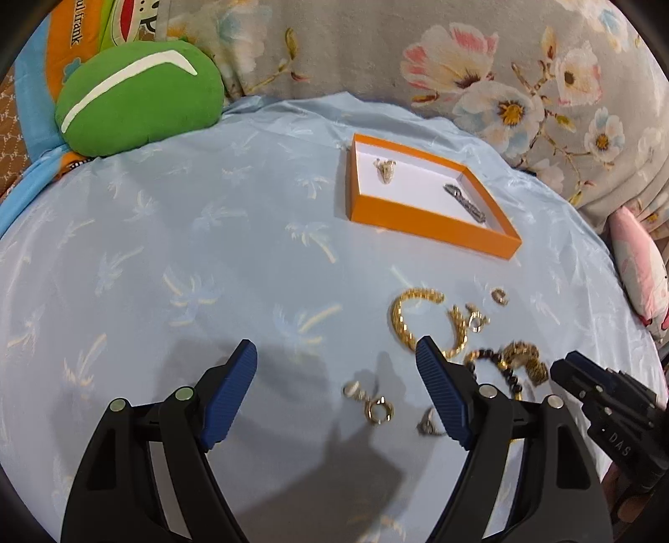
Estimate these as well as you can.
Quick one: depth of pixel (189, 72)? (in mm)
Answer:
Its depth is about 312 millimeters.
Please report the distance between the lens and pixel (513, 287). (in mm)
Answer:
It's about 231 millimeters away.
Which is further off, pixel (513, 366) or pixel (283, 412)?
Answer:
I'd go with pixel (513, 366).
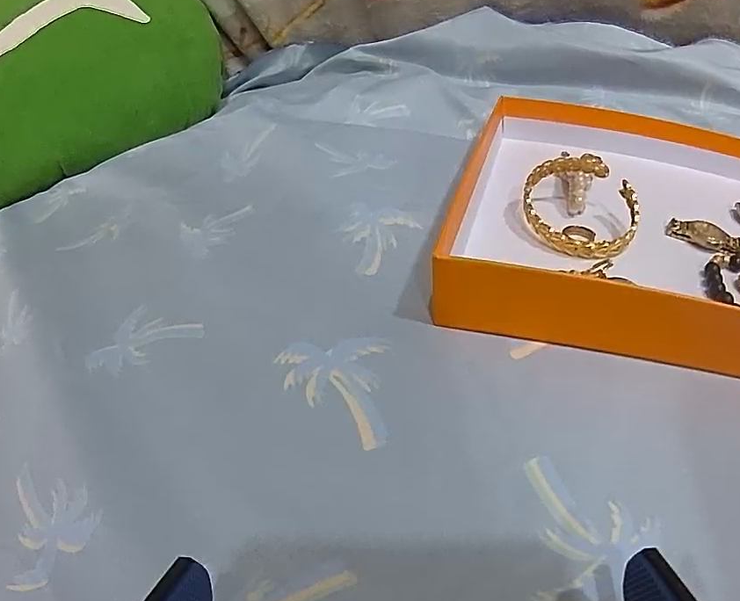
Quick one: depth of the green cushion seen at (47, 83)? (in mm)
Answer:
Its depth is about 380 millimeters.
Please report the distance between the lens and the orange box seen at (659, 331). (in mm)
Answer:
It's about 171 millimeters away.
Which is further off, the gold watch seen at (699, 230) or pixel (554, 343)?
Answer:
I'd go with the gold watch seen at (699, 230).
